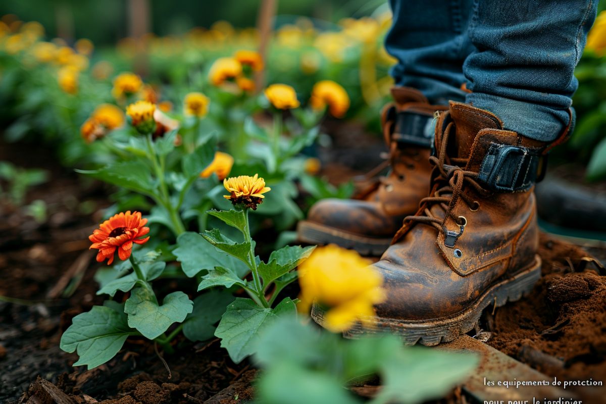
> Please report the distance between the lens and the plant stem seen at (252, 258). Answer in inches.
Roughly 26.9 in from the viewpoint.
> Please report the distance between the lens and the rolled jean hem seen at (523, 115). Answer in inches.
Roughly 27.3 in from the viewpoint.
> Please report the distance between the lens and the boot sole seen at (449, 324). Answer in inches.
Roughly 26.7 in from the viewpoint.
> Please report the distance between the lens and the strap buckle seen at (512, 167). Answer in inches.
Roughly 27.4 in from the viewpoint.
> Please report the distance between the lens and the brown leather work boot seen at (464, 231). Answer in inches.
Roughly 27.7 in from the viewpoint.
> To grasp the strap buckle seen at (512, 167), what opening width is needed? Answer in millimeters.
Around 50 mm, I'd say.
